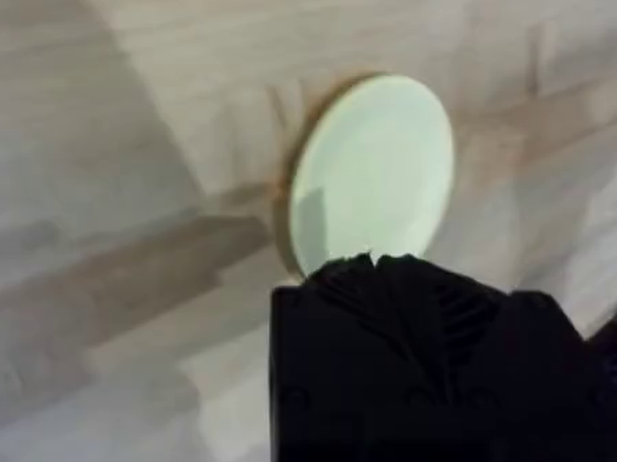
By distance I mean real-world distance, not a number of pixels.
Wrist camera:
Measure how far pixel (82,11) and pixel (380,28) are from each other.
13.7cm.
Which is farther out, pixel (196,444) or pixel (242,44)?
Pixel (196,444).
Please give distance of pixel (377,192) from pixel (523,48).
14.3cm.
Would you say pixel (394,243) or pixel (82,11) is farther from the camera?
Pixel (394,243).
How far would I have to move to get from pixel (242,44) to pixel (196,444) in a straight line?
18.3cm.
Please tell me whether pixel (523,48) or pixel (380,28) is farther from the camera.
Pixel (523,48).
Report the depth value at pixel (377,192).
26.6cm.
